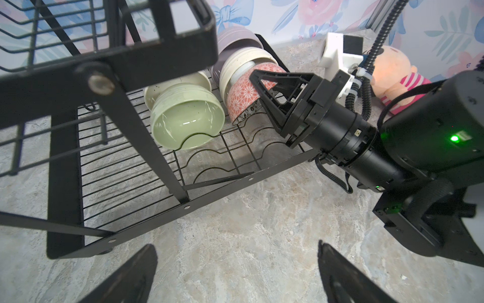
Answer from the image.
Going from the green bowl at (187, 126) to the cream bowl at (241, 60) in camera left/right, up/down and forward/back terms: 9.5 cm right, 8.9 cm up and 3.7 cm back.
Between the patterned bowl at (241, 97) and the lavender bowl at (235, 39), the object the gripper's fingertips would have to travel farther to reach is the lavender bowl.
